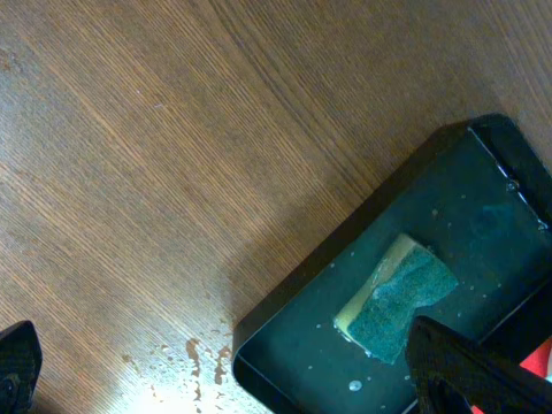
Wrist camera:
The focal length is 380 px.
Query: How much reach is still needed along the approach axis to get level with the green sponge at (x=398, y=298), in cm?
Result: 16.0cm
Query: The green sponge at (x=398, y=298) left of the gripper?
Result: No
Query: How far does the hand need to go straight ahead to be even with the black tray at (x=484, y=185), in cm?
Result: 21.2cm
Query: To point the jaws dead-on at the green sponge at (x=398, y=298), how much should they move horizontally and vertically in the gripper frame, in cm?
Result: Right 13.5cm, down 12.0cm
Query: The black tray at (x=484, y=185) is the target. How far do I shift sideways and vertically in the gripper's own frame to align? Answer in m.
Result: Right 0.213m, down 0.046m
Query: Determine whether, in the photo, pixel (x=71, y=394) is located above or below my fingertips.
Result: Below
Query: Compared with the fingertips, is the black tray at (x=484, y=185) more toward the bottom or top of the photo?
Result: Top
